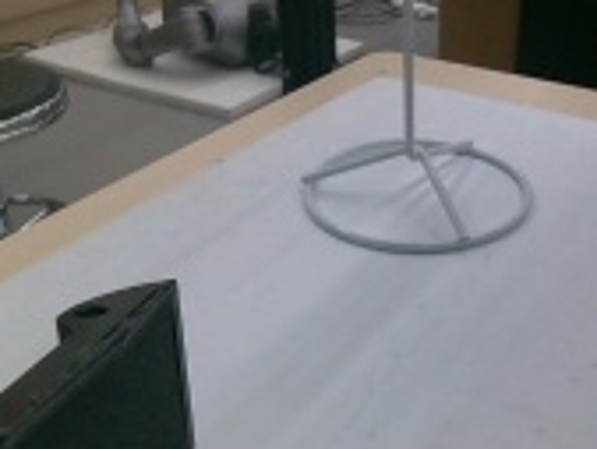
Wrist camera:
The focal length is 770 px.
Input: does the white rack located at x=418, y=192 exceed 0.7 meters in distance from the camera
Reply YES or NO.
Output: NO
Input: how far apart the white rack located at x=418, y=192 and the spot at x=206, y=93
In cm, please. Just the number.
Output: 191.9
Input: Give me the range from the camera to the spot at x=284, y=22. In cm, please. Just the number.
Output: 148.4
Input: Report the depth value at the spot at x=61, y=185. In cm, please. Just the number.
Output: 193.8
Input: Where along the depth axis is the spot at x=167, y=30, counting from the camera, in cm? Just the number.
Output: 246.9
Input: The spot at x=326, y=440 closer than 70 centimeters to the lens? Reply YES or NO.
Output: YES
